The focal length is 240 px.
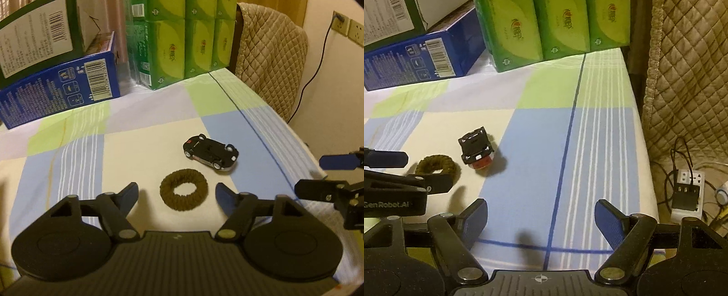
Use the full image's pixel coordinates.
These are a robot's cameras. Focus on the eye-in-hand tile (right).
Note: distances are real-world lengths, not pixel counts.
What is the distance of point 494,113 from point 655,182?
0.444 m

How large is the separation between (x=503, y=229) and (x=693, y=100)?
502mm

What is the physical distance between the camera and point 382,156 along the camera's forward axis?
21.3 centimetres

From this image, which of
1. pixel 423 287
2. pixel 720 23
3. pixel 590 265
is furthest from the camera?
pixel 720 23

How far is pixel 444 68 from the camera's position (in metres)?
0.376

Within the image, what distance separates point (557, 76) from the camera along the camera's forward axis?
0.346m

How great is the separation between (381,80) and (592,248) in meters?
0.496

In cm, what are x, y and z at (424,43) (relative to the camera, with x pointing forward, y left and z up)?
(34.1, 20.3, 17.5)

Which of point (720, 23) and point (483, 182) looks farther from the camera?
point (720, 23)

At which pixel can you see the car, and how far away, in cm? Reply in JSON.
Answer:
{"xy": [477, 151], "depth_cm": 23.3}

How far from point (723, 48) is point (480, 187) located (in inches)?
20.94

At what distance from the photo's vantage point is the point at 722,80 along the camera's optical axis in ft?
1.401

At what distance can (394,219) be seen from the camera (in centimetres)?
7.8

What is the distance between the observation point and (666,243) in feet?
0.268

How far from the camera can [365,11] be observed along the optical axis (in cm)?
29.1

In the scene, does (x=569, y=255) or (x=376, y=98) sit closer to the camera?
(x=569, y=255)

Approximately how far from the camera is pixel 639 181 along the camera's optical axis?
0.697 ft

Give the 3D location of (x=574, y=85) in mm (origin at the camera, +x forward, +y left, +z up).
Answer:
(328, -40, 87)
